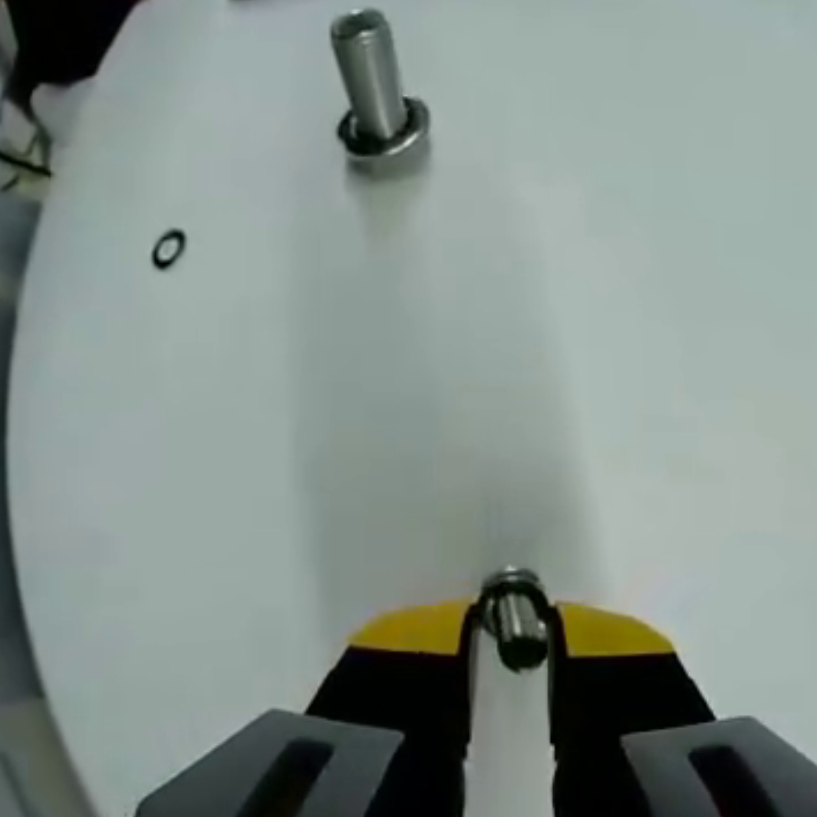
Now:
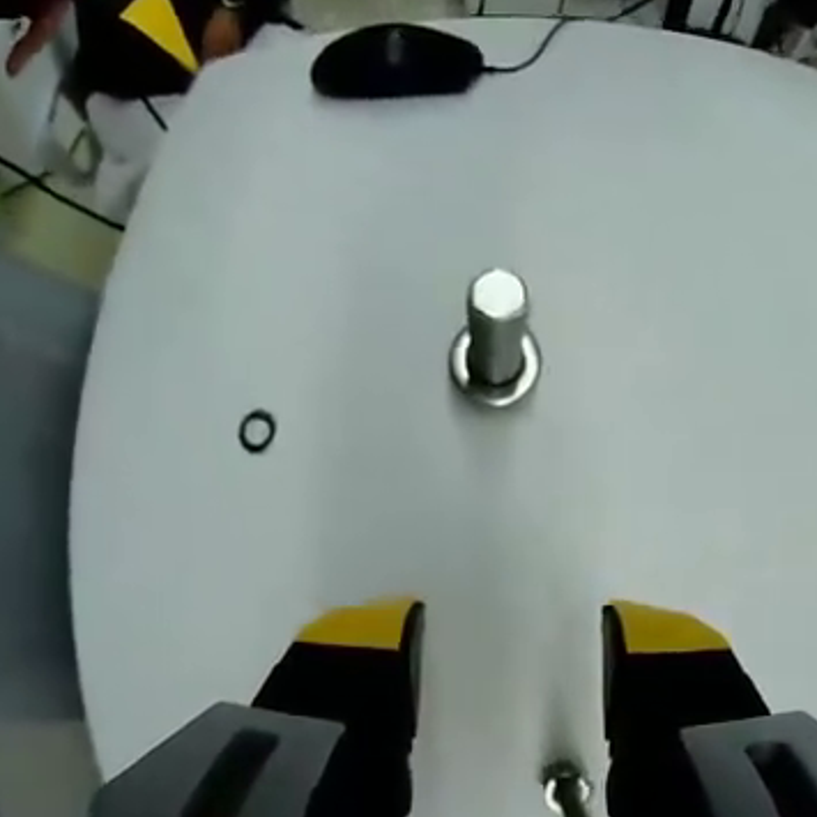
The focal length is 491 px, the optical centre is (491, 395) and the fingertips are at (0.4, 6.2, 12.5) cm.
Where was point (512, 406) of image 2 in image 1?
[403, 163]
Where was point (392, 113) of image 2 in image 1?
out of view
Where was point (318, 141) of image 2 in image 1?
[234, 34]
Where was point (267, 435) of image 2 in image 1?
[176, 249]
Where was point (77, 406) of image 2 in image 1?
[14, 321]
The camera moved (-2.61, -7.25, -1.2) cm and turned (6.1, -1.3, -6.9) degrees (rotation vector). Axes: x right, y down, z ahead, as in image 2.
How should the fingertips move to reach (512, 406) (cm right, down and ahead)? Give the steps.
In image 1: (403, 163)
Lens distortion: too large to triangulate
Depth ≈ 19.7 cm
Right of the camera = (x − centre x) × depth ÷ focal length = (512 − 491) × 19.7 ÷ 491 = 0.8 cm
Down from the camera = (y − centre y) × depth ÷ focal length = (406 − 395) × 19.7 ÷ 491 = 0.4 cm
Offset = (right, down, depth) − fingertips = (0.8, 0.4, 19.7) − (0.4, 6.2, 12.5) = (0.4, -5.8, 7.2) cm
Between the fingers? no
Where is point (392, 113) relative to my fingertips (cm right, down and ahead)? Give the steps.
In image 1: out of view, so can't triangulate
Depth ≈ 25.3 cm
Right of the camera ≈ -5.9 cm
Down from the camera ≈ -16.8 cm
Offset = (right, down, depth) − fingertips = (-5.9, -16.8, 25.3) − (0.4, 6.2, 12.5) = (-6.3, -23.0, 12.8) cm
Between the fingers? no
